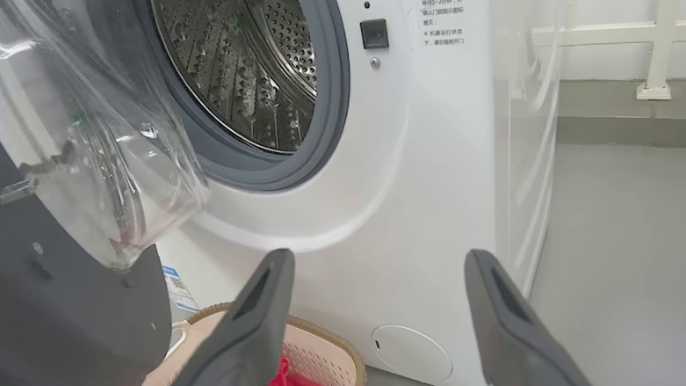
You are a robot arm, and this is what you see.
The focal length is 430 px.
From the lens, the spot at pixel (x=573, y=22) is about 1094 mm away.
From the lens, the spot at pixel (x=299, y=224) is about 524 mm away.
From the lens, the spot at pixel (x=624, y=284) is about 666 mm away.
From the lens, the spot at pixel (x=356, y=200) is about 452 mm away.
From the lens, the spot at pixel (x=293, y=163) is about 468 mm away.
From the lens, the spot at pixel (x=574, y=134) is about 1063 mm away.
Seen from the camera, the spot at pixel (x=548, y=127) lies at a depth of 608 mm.
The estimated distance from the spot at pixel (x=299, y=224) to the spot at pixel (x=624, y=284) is 541 mm.
